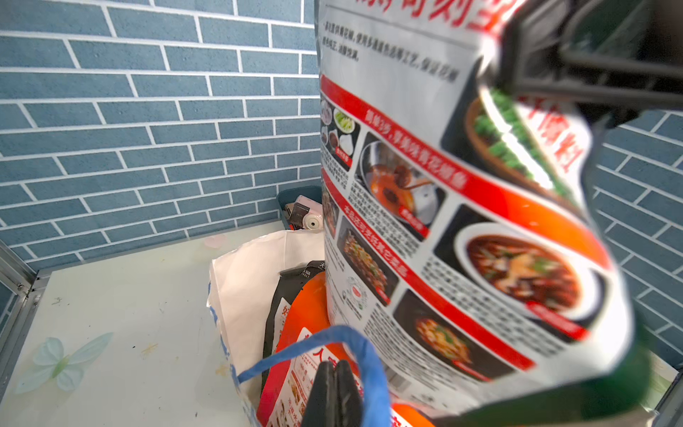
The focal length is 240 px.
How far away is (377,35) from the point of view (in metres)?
0.077

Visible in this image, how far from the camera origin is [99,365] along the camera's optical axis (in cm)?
38.4

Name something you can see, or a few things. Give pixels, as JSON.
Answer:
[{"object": "dark tub", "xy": [299, 196]}, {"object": "blue handle", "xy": [365, 354]}]

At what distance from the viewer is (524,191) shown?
0.217 feet

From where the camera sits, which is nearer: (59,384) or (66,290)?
(59,384)

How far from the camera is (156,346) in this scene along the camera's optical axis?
1.354 feet

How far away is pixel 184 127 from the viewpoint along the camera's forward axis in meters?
0.477

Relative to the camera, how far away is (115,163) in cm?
45.4

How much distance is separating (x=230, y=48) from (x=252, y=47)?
40 millimetres

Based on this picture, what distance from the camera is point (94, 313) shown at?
442mm

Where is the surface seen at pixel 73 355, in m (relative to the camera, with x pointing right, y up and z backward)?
(-0.428, -0.193, -0.390)

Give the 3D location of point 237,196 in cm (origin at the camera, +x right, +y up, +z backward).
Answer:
(-25.1, 7.7, -61.7)

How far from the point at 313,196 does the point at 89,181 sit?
0.474 metres

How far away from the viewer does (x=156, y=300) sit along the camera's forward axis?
1.553 feet

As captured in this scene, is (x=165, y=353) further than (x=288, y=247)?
Yes

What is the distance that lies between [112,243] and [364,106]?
26.65 inches

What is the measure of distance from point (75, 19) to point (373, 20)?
1.693 feet

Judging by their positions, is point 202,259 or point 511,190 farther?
point 202,259
